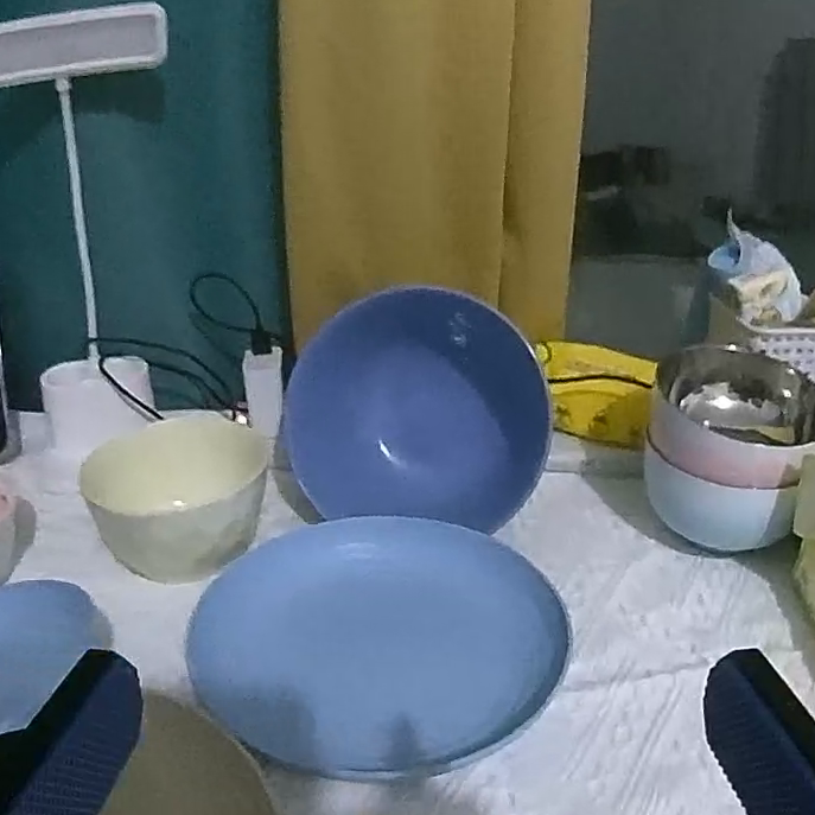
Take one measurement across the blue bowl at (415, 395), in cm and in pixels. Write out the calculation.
Physical size ≈ 18.1 cm
Edges: (288, 393), (550, 417)
Size in the image = √((550 − 288)² + (417 − 393)²) = 263 px
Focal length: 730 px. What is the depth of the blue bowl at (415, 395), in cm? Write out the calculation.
Distance = focal length × physical size / size in the image = 730 × 18.1 / 263 = 50.2 cm
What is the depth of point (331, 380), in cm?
51.3
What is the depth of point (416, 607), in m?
0.41
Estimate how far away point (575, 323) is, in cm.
86.9
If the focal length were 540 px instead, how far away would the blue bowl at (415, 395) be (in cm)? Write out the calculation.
Distance = focal length × physical size / size in the image = 540 × 18.1 / 263 = 37.2 cm
